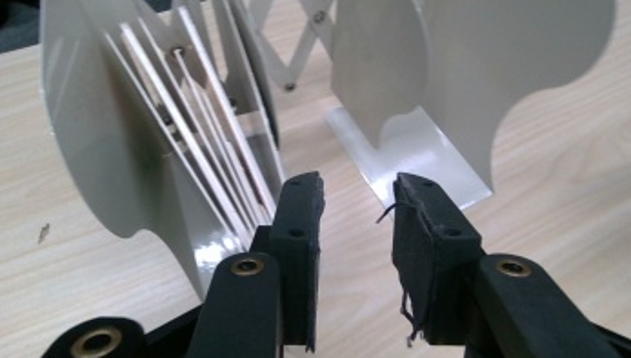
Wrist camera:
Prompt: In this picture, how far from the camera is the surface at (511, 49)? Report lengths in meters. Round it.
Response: The surface at (511, 49) sits about 0.24 m away.

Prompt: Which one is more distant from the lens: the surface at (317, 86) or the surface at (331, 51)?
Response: That's the surface at (317, 86).

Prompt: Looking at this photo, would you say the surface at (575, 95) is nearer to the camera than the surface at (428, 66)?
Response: nope

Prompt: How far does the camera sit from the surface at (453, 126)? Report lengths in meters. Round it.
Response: I'd estimate 0.32 m.

